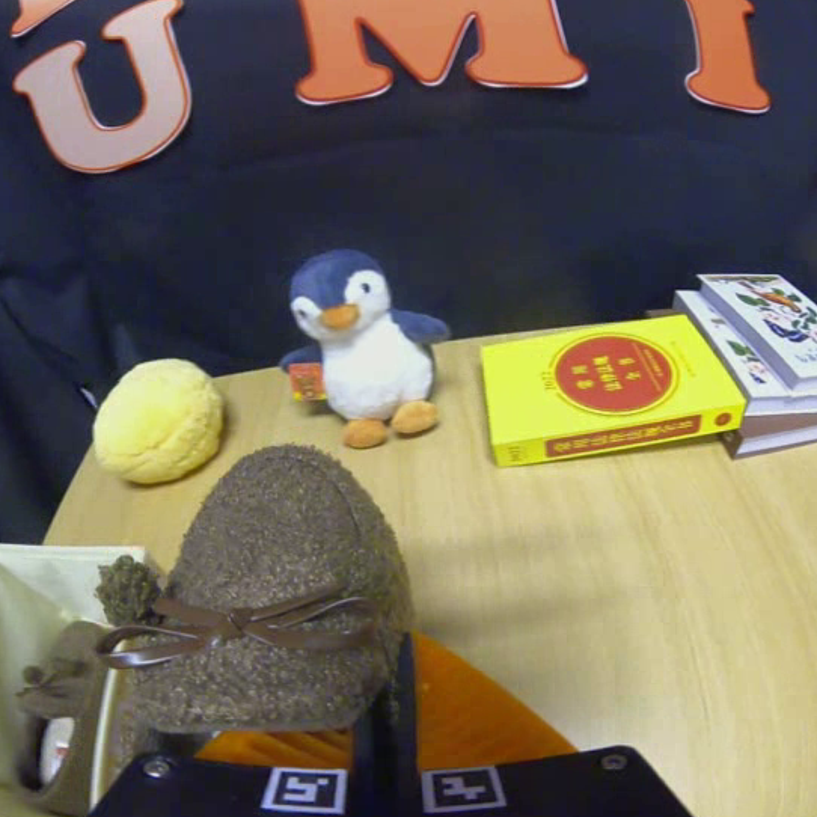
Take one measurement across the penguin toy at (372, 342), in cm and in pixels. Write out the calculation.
Actual size ≈ 13.4 cm
Edge pixels: (320, 363), (435, 318)
Apparent size = sqrt((435 - 320)^2 + (363 - 318)^2) = 123 px
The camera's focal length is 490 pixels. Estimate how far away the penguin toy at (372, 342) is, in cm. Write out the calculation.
Distance from the camera = focal length * actual size / apparent size = 490 * 13.4 / 123 = 53.4 cm
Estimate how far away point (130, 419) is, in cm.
48.9
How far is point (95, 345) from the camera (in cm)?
84.7
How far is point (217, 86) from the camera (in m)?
0.458
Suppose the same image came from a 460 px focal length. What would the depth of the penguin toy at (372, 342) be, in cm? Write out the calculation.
Distance from the camera = focal length * actual size / apparent size = 460 * 13.4 / 123 = 50.1 cm
